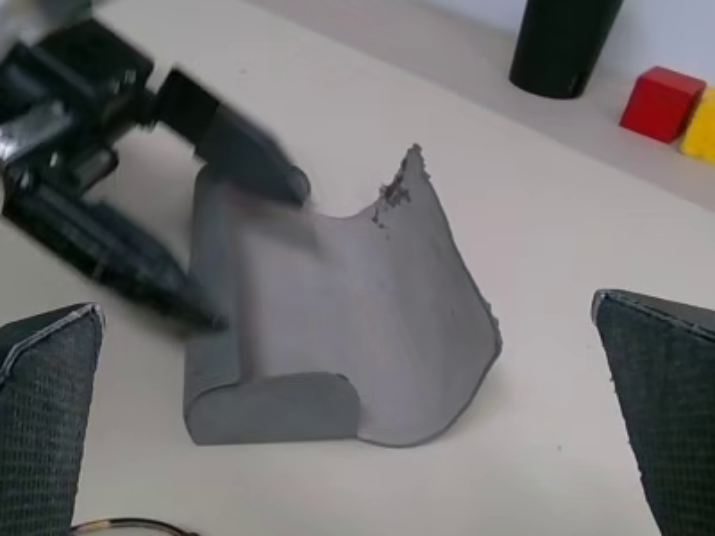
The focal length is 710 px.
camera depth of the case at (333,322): 29 cm
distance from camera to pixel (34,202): 21 cm
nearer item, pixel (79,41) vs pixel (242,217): Pixel (79,41)
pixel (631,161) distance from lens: 49 cm
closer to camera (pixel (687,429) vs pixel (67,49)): Pixel (687,429)
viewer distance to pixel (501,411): 26 cm
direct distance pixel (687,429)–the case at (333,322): 21 cm
